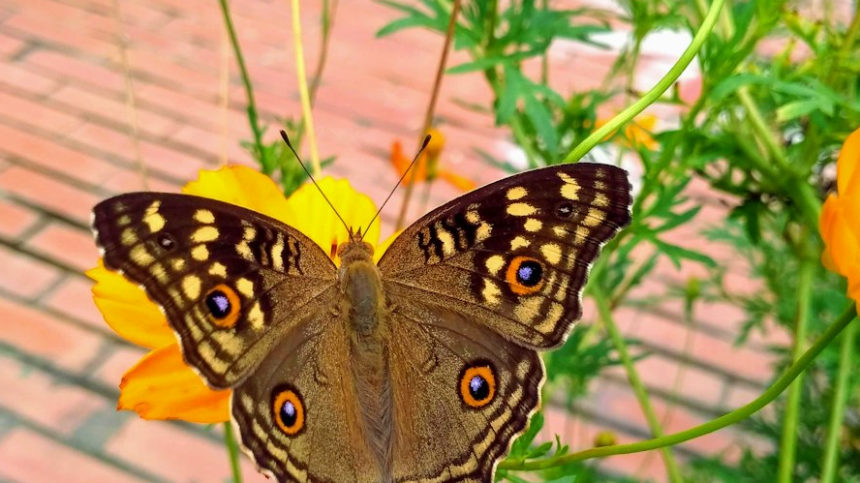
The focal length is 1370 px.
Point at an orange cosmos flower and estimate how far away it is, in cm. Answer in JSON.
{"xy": [149, 322], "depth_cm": 14.2}
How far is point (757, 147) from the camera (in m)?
0.17
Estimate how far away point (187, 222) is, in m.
0.14
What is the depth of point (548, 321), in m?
0.14
